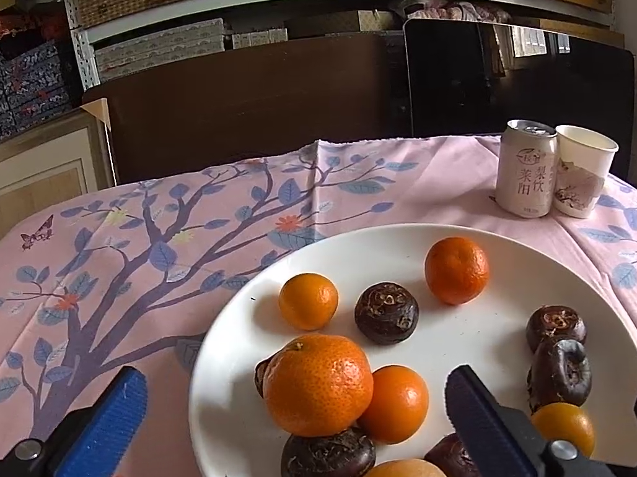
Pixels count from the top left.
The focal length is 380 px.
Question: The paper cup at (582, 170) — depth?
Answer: around 28.9 cm

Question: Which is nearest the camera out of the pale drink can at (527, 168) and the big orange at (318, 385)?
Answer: the big orange

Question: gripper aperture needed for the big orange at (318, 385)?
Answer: around 4.5 cm

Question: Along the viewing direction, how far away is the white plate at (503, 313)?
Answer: around 23.2 cm

